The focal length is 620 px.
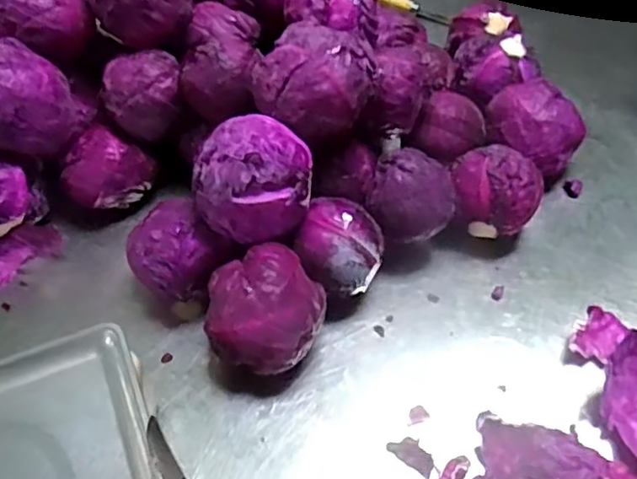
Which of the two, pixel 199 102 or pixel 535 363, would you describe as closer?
pixel 535 363

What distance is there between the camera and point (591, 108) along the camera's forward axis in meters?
0.876

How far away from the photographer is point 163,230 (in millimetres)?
604

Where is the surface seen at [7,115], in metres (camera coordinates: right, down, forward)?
(-0.319, -0.127, 0.640)

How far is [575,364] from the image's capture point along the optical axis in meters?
0.595

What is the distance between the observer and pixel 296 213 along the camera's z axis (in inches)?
23.01

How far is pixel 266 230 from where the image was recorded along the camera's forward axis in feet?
1.902

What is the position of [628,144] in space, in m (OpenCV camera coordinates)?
(0.407, -0.125, 0.821)

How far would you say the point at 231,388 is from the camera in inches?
23.73

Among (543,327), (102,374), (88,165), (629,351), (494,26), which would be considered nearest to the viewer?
(102,374)

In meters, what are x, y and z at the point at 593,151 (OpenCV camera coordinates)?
(0.360, -0.115, 0.817)

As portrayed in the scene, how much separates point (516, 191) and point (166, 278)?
1.204 feet

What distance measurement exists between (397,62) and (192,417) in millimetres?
416

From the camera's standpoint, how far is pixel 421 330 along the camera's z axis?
63.8cm

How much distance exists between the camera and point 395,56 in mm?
667

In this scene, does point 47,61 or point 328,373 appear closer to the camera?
point 328,373

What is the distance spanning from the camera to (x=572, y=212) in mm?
747

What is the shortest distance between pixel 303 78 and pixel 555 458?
15.59 inches

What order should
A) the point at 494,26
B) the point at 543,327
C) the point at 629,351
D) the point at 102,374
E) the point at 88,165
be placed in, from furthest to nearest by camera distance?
the point at 494,26 > the point at 88,165 > the point at 543,327 > the point at 629,351 > the point at 102,374

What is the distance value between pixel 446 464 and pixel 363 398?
0.317 feet

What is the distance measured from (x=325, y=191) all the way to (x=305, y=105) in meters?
0.122

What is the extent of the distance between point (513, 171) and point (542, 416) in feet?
0.809

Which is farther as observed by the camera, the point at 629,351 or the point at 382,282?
the point at 382,282
